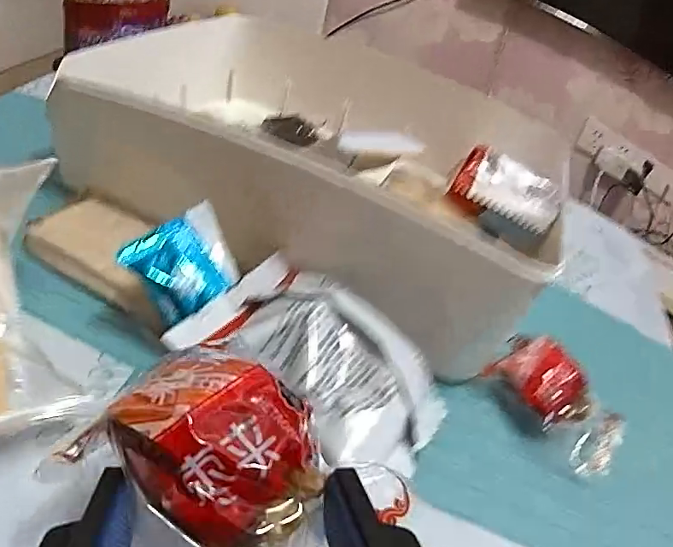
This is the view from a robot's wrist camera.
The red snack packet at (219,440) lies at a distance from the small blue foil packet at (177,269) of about 12.3 centimetres.
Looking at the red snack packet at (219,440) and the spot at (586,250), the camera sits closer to the red snack packet at (219,440).
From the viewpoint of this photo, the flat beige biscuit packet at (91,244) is 26.0 centimetres away.
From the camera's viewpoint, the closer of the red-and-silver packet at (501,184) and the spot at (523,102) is the red-and-silver packet at (501,184).
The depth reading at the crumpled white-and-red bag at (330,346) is 19.5 centimetres.
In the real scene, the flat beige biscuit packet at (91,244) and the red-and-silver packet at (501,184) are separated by 22.5 centimetres, point to point.
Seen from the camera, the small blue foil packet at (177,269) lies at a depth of 21.0 centimetres.
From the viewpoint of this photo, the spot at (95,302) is 24.6 centimetres away.
